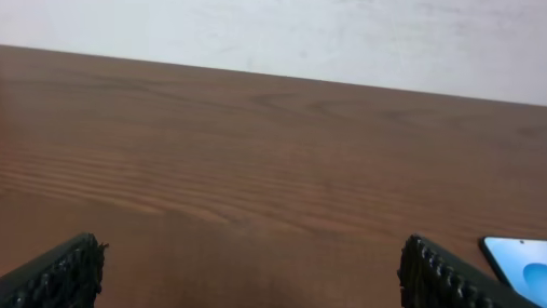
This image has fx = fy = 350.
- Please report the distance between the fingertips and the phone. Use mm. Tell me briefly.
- Something like 327 mm.
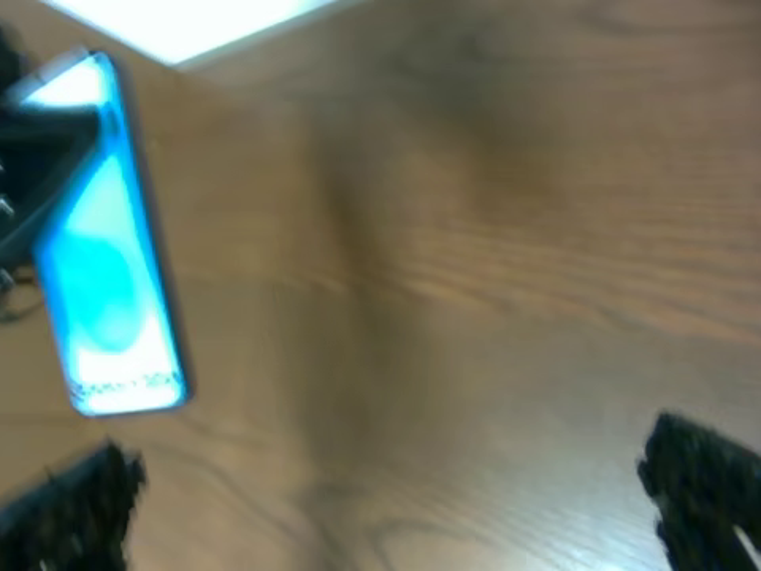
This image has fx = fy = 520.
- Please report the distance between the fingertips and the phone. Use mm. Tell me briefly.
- Something like 188 mm.
